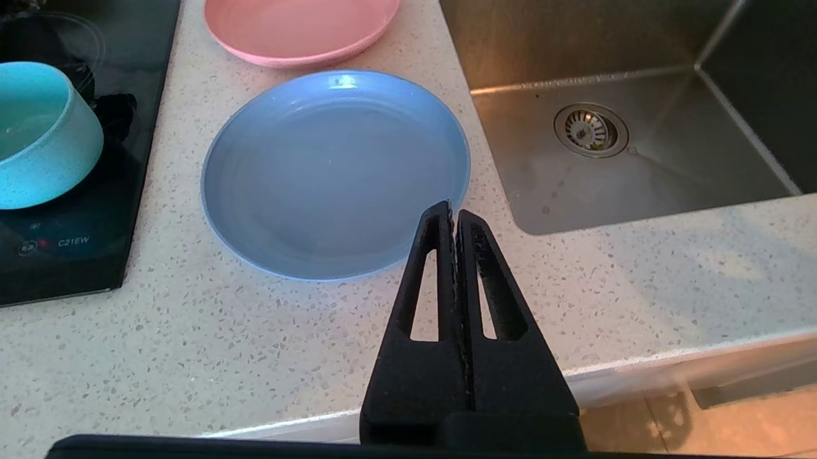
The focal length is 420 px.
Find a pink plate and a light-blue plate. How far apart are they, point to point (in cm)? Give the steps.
Pink plate: pixel (284, 34), depth ≈ 41.5 cm
Light-blue plate: pixel (339, 153), depth ≈ 33.6 cm
Offset in the image plane ≈ 15.3 cm
Depth offset = 41.5 − 33.6 = 7.9 cm
Distance = √(offset in the image plane² + depth offset²) = √(15.3² + 7.9²) = 17.2 cm
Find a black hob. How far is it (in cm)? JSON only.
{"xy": [103, 39], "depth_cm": 42.1}
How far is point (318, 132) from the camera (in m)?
0.347
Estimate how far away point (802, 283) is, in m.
0.280
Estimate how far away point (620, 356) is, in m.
0.255
